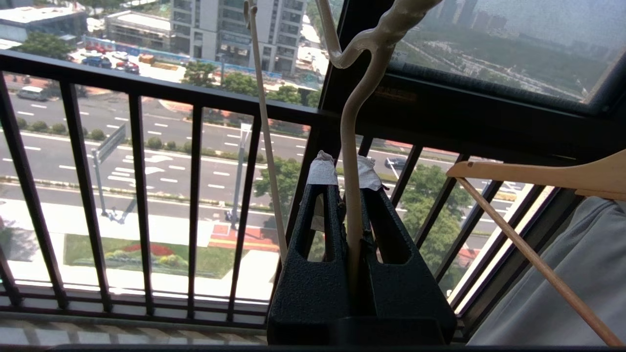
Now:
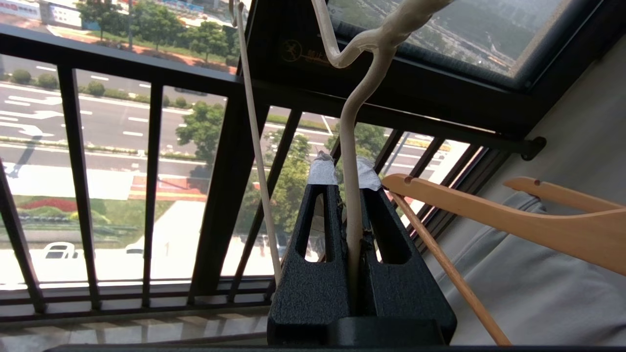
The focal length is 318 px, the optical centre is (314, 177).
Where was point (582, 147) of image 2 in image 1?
out of view
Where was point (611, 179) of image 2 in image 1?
out of view
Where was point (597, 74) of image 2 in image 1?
out of view
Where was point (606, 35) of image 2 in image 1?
out of view
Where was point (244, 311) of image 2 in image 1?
out of view
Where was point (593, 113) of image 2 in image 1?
out of view
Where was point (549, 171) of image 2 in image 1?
out of view
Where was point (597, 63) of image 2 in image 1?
out of view
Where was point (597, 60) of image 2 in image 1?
out of view
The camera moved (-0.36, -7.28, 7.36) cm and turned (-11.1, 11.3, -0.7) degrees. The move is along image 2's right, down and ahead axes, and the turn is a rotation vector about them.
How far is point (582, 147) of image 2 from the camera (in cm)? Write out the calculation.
Same point in image 1: out of view, so can't triangulate
Estimated depth ~ 75.6 cm
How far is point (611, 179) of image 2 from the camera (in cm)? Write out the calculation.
Same point in image 1: out of view, so can't triangulate
Estimated depth ~ 69.5 cm
